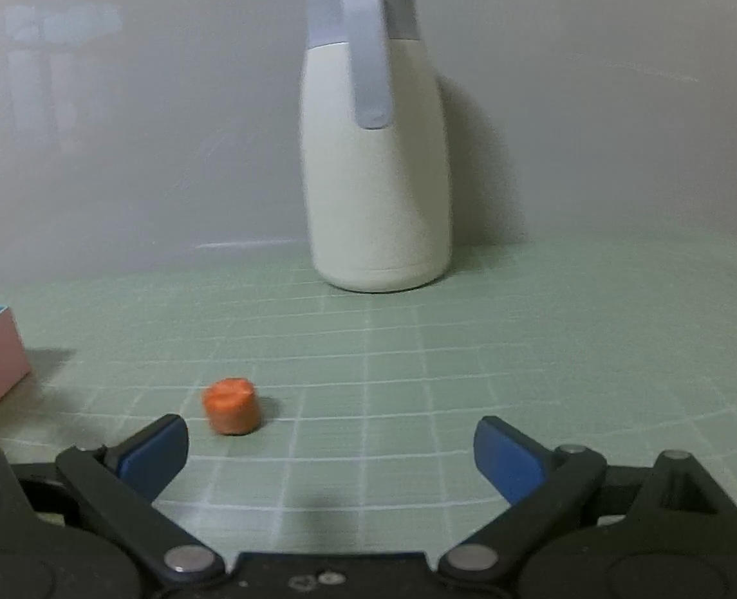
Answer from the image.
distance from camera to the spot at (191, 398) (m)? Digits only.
0.283

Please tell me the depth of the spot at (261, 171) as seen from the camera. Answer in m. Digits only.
0.503

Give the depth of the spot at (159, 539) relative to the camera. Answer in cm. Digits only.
5.8

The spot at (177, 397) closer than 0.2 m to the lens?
no

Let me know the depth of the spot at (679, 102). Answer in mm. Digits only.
445

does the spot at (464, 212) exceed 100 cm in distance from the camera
no

